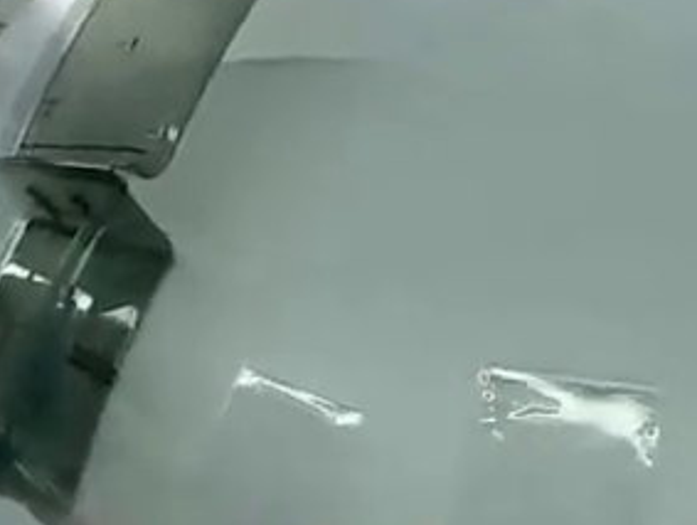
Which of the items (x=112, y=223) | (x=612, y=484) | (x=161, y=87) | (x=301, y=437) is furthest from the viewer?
(x=161, y=87)

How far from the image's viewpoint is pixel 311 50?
260 mm

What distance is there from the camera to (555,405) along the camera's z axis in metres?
0.129

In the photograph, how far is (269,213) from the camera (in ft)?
0.658

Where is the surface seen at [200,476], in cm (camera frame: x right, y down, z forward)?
(-5.1, 6.4, 15.3)

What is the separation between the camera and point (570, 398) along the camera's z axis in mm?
128

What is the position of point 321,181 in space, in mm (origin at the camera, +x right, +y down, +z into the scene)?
(-11, -31, 201)

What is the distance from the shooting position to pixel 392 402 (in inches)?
5.70

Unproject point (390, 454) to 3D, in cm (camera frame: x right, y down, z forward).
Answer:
(1.0, 5.3, 13.7)

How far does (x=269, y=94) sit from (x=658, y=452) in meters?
0.225

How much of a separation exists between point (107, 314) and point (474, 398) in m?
0.133

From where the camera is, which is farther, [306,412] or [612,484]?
[306,412]

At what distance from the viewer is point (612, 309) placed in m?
0.138

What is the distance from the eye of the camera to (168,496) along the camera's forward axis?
0.153 meters

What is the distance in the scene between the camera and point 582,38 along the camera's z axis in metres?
0.211

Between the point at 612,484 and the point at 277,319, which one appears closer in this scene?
the point at 612,484

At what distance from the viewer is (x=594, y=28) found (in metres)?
0.214

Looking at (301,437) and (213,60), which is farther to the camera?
(213,60)

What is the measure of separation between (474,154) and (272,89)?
11.6 cm

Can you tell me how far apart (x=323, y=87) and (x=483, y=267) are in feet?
0.416

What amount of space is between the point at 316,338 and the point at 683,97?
6.81 inches

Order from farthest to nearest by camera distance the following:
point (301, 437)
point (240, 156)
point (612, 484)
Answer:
point (240, 156)
point (301, 437)
point (612, 484)

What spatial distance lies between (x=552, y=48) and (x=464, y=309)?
13.8 cm
